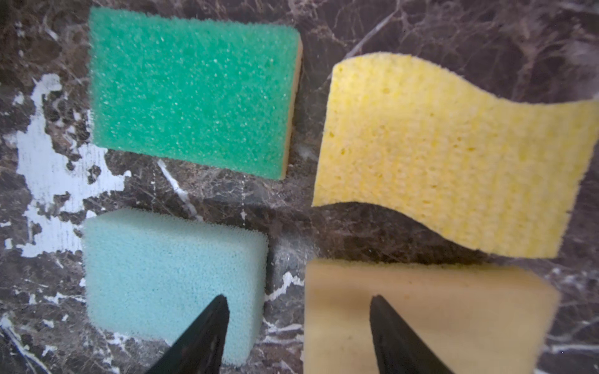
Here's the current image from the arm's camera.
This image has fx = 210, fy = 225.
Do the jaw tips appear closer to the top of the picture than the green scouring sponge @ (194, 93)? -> No.
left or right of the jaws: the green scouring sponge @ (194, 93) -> Looks like left.
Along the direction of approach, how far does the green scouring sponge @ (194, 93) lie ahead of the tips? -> 5.7 cm along the approach axis.
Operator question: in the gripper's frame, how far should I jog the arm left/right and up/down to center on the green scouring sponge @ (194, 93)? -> It's 5.6 cm to the left and 8.0 cm up in the gripper's frame.
